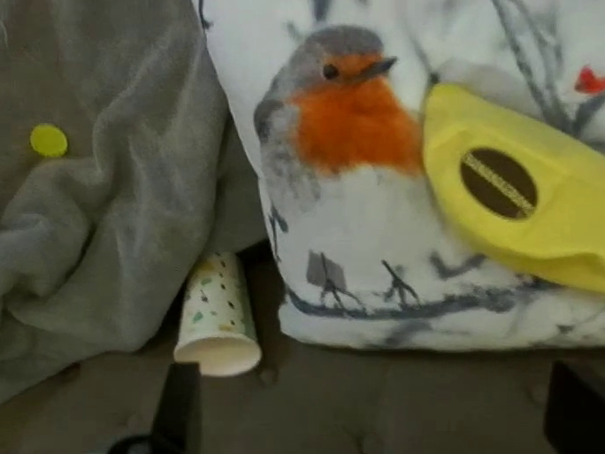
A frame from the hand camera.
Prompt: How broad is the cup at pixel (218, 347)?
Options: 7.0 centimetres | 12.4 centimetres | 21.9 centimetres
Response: 7.0 centimetres

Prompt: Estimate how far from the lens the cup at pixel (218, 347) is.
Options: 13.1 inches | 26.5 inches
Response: 26.5 inches

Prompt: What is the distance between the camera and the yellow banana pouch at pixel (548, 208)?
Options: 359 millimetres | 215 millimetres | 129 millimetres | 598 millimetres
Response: 359 millimetres

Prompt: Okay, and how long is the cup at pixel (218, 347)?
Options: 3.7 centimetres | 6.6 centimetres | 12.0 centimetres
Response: 12.0 centimetres

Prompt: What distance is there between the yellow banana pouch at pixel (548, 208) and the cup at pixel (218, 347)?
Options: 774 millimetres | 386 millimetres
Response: 386 millimetres

